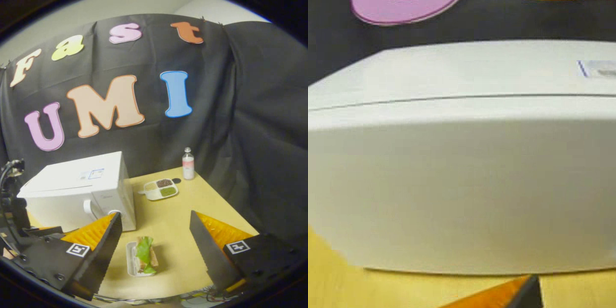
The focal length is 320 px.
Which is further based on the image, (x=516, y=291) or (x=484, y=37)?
(x=484, y=37)

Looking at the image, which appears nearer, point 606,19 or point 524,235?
point 524,235

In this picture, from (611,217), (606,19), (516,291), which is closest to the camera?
(516,291)

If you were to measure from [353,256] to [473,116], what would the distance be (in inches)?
10.00

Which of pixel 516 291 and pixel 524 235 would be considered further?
pixel 524 235

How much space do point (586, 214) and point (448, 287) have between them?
0.189 meters

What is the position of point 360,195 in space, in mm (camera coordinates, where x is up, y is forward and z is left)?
(-35, 252, 87)

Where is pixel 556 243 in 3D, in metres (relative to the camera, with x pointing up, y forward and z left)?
(-0.090, 0.259, -0.079)

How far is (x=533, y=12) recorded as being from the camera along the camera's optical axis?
499 millimetres

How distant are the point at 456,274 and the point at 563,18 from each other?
48.1 cm

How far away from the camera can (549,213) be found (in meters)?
0.231

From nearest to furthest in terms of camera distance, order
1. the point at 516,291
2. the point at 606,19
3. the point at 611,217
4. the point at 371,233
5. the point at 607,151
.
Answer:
the point at 516,291, the point at 607,151, the point at 611,217, the point at 371,233, the point at 606,19

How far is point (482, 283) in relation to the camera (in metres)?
0.317

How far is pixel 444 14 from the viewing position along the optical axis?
54.4 cm

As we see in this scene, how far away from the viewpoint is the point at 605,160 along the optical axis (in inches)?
7.28

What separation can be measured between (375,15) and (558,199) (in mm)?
569

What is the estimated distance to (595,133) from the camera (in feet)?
0.568

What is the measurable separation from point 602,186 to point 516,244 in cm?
10.6

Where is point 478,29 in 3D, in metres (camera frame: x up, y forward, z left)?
(0.254, 0.545, -0.009)

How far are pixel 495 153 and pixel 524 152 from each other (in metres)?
0.018

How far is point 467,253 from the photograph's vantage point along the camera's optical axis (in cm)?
29.1

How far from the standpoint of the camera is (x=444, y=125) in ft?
0.630

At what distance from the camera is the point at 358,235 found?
29.9 cm
